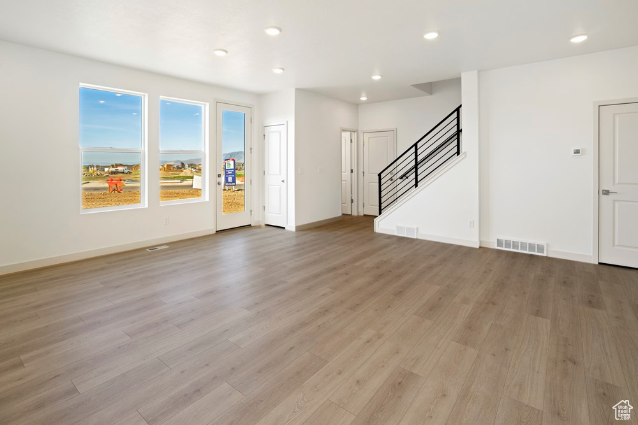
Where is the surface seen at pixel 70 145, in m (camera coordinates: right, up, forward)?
(-3.50, 0.94, 4.46)

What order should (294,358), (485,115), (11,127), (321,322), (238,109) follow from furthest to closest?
(238,109), (485,115), (11,127), (321,322), (294,358)

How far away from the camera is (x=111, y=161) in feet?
16.4

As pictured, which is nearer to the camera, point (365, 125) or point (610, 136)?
point (610, 136)

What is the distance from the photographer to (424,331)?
102 inches

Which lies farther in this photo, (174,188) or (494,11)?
(174,188)

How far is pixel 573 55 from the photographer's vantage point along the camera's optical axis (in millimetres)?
4398

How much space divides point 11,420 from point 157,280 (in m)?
2.17

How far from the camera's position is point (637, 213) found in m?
4.14

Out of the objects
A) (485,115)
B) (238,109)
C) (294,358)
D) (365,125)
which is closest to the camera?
(294,358)

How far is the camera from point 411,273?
4.03m

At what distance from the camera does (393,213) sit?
6262 mm

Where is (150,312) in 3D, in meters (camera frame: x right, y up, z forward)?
(-1.56, -0.93, 2.95)

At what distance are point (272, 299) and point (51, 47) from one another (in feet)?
14.3

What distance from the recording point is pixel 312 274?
3951 millimetres

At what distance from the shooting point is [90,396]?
185 centimetres

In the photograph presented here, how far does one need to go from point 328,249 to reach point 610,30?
4.43 meters

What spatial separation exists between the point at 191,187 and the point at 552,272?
5920mm

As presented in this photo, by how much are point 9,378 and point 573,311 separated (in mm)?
4395

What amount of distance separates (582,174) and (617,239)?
3.18 feet

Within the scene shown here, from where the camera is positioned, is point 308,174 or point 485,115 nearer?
point 485,115

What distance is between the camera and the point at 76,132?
451 centimetres

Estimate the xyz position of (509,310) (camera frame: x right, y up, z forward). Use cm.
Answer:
(177, -91, 294)
